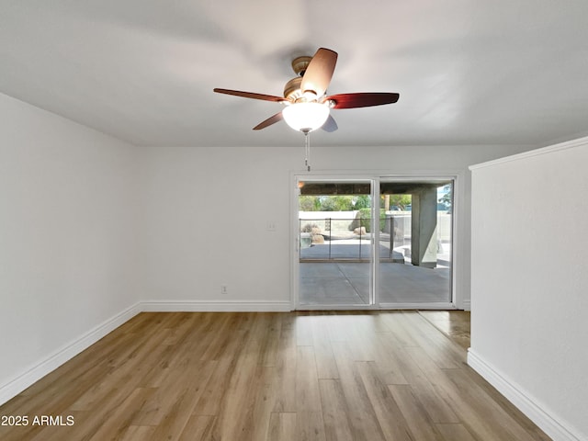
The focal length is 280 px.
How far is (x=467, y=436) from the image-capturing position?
5.81 ft

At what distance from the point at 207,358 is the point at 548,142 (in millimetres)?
4972

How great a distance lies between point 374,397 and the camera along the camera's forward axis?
2.16 metres

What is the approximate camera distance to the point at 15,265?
2.22m

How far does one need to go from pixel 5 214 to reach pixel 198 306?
2.40 metres

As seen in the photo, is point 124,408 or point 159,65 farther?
point 124,408

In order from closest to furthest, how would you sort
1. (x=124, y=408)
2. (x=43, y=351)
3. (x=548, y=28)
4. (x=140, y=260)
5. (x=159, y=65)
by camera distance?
(x=548, y=28) < (x=159, y=65) < (x=124, y=408) < (x=43, y=351) < (x=140, y=260)

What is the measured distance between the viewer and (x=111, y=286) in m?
3.38

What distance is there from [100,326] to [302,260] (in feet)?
8.61

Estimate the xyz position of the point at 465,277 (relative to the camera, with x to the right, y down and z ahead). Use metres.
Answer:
(2.49, 0.82, 4.05)

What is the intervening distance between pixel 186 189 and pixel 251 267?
1445 mm

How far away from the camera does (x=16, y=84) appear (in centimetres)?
195

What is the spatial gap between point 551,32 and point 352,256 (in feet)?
10.8

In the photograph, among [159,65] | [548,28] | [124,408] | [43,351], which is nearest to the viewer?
[548,28]

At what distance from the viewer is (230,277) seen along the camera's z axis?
13.1ft

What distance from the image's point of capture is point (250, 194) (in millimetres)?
3973

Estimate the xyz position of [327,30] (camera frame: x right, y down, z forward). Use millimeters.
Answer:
(164, -927, 1363)

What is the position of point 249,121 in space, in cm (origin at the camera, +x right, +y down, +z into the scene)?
(-45, -99, 280)

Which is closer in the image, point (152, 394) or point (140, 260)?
point (152, 394)

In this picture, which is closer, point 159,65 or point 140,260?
point 159,65

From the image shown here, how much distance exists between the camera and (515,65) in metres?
1.71

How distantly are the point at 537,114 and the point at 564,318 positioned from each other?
76.9 inches

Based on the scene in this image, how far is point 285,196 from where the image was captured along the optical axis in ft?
13.1
